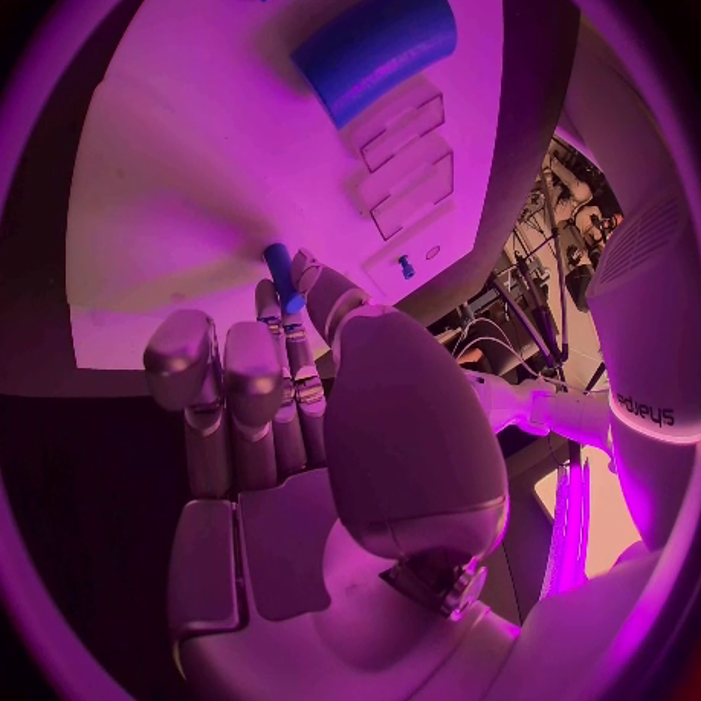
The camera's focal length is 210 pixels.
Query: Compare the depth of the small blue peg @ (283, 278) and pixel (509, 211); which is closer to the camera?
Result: That would be the small blue peg @ (283, 278).
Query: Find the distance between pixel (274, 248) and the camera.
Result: It's about 0.127 metres away.
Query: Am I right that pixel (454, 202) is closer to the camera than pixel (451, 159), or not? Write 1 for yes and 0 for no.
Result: 0
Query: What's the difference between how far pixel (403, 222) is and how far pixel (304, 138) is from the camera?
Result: About 0.066 metres further away.
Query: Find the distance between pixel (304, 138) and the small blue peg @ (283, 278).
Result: I get 0.068 metres.
